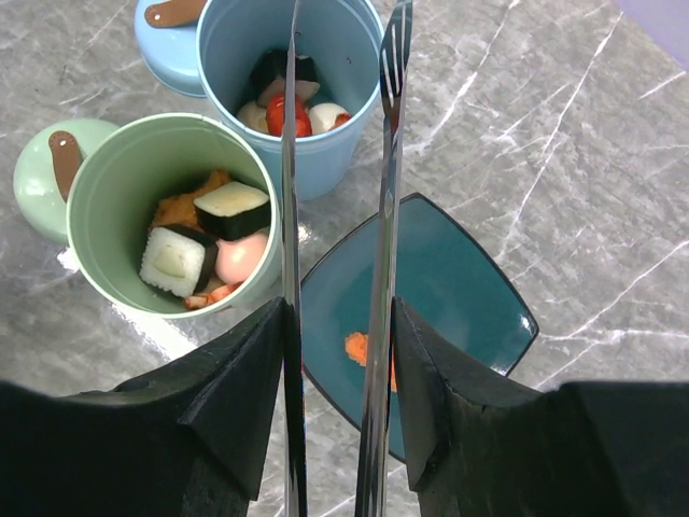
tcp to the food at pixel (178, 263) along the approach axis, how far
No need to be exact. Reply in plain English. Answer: Along the gripper's pointing direction, the food at pixel (178, 263) lies ahead of the fingertips by 9 centimeters.
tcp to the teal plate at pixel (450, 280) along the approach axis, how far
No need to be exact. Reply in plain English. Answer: Along the gripper's pointing direction, the teal plate at pixel (450, 280) lies ahead of the fingertips by 14 centimeters.
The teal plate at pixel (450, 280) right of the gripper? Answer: Yes.
